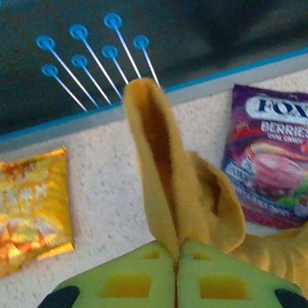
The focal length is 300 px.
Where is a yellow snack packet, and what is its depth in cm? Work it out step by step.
Position in the image: (22, 212)
Edges: (16, 161), (25, 266)
Size in the image = sqrt((25 - 16)^2 + (266 - 161)^2) = 105 px
Actual size ≈ 12.8 cm
Distance = focal length * actual size / size in the image = 300 * 12.8 / 105 = 36.6 cm
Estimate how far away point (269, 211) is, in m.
0.31
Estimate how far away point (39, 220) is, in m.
0.34
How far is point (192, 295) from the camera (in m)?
0.06
